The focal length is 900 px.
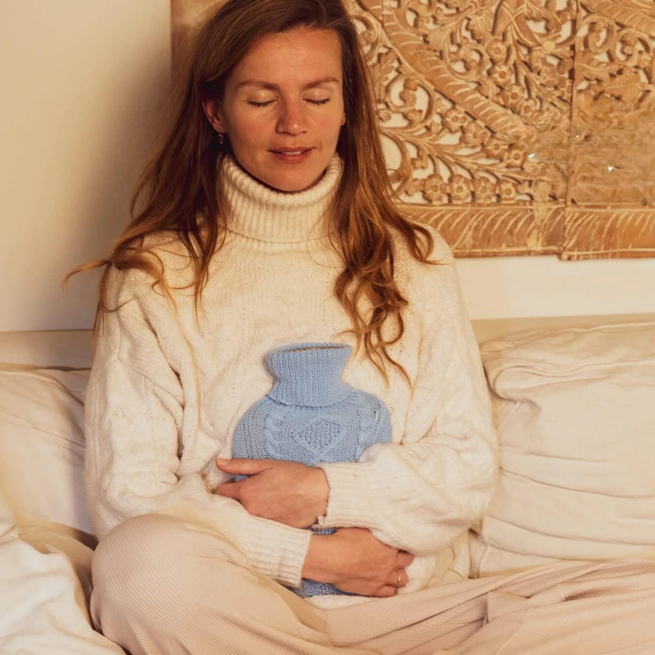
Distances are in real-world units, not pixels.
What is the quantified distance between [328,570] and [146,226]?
650 mm

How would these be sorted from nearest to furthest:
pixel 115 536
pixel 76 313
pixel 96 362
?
1. pixel 115 536
2. pixel 96 362
3. pixel 76 313

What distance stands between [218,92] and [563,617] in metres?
0.99

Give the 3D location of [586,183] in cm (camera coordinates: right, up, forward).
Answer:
(55, 31, 192)

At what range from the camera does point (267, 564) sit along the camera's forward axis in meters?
1.33

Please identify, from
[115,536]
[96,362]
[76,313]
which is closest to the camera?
[115,536]

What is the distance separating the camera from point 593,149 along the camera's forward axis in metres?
1.90

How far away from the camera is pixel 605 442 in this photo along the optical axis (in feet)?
5.23

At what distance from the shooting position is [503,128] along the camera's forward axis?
6.13 ft

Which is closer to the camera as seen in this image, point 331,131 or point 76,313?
point 331,131

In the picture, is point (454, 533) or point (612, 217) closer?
point (454, 533)

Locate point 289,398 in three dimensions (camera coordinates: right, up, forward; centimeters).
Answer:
(-6, -11, 141)

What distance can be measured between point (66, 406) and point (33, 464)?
0.12m

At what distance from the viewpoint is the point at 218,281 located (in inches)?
60.0

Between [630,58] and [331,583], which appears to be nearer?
[331,583]

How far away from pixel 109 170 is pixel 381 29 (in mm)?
612

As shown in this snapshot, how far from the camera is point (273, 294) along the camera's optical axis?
1.52 m

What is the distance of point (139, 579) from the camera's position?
115 centimetres

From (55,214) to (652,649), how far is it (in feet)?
4.33

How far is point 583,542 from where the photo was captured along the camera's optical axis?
1.57 meters

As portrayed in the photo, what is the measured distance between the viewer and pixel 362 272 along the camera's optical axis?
5.03 feet

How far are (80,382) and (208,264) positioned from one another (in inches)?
13.7

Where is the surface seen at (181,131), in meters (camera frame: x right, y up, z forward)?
(-0.26, 0.35, 1.60)
